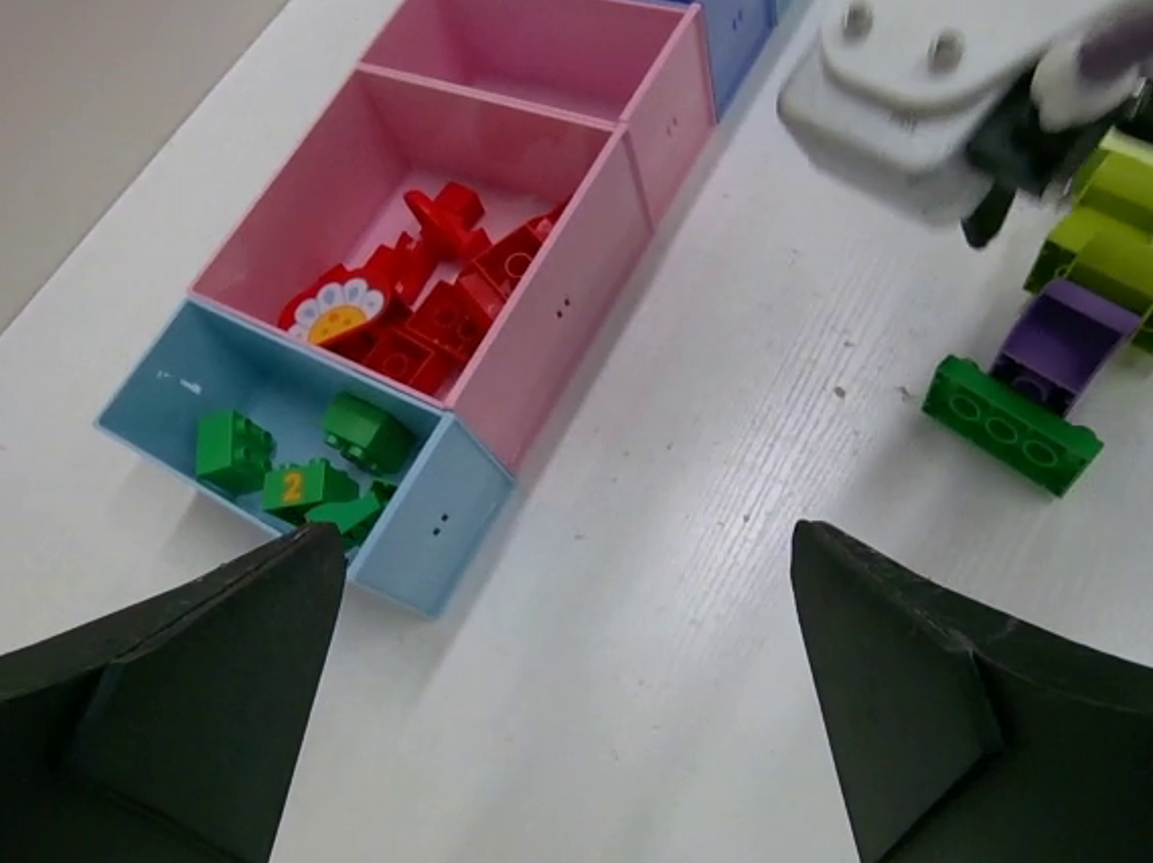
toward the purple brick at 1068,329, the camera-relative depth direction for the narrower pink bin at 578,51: closer
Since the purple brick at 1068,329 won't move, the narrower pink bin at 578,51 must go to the right in the image to meet it.
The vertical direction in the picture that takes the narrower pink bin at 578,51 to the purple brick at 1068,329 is down.
